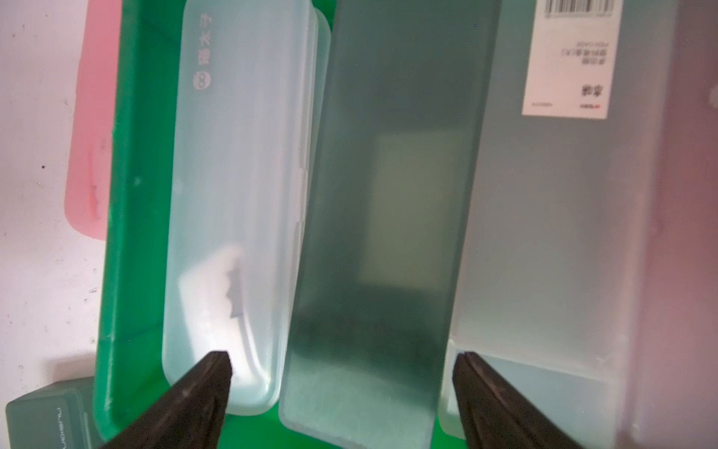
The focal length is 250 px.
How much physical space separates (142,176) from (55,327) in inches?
7.44

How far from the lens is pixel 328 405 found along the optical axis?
0.116m

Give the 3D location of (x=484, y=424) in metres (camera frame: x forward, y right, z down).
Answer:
(0.084, 0.045, 0.062)

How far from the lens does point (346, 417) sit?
115 mm

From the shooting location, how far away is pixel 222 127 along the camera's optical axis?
0.451ft

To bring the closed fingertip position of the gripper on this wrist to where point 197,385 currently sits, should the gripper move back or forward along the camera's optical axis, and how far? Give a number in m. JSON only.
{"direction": "back", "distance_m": 0.024}

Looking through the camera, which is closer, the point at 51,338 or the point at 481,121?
the point at 481,121

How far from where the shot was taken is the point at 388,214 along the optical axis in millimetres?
114

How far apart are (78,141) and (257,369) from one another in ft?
0.686

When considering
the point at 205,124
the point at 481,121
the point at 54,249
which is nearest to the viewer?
the point at 481,121

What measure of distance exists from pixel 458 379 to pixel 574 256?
0.074 metres

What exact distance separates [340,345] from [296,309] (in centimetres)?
2.6

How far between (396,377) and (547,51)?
15.3 centimetres

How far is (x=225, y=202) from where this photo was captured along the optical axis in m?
0.137

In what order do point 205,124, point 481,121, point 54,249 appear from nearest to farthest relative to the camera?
point 481,121
point 205,124
point 54,249

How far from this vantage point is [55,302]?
0.212m

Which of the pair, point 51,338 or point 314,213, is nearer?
point 314,213

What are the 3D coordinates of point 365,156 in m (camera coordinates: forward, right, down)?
(0.117, 0.007, -0.029)

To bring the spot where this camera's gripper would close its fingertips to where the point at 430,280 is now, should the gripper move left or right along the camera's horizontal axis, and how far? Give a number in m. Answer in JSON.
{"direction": "right", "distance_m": 0.035}

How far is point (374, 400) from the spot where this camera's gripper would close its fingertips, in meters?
0.031

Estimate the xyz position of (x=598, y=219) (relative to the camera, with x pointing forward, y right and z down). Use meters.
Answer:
(0.113, 0.112, -0.002)

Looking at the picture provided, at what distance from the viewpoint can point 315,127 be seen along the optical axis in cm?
13.3

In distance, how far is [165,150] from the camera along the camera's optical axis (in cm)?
14.5

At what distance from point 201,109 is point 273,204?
0.066 m

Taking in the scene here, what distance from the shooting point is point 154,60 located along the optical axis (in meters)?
0.138

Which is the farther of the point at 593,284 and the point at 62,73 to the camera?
the point at 62,73

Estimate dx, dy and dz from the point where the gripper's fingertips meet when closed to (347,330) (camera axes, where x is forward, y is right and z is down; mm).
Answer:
(21, -2, -5)
